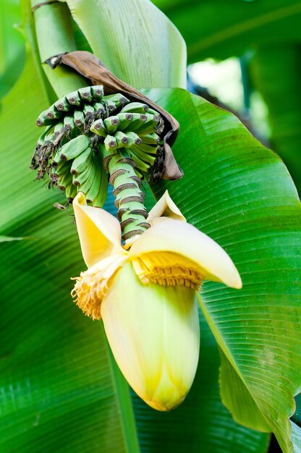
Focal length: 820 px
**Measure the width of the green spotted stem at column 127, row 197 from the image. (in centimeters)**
To grasp the green spotted stem at column 127, row 197, the gripper must open about 3.7 centimeters.

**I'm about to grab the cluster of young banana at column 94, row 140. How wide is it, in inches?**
The real-world width of the cluster of young banana at column 94, row 140 is close to 6.4 inches.

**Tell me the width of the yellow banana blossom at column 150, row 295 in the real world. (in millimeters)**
In reality, the yellow banana blossom at column 150, row 295 is 192 millimeters wide.

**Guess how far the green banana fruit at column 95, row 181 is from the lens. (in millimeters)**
The green banana fruit at column 95, row 181 has a depth from the camera of 1177 millimeters.

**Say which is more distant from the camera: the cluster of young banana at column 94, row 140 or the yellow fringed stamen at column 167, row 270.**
Between the yellow fringed stamen at column 167, row 270 and the cluster of young banana at column 94, row 140, the one that lies farther from the camera is the cluster of young banana.

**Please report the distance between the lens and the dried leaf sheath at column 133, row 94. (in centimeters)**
From where the picture was taken, the dried leaf sheath at column 133, row 94 is about 120.2 centimeters away.

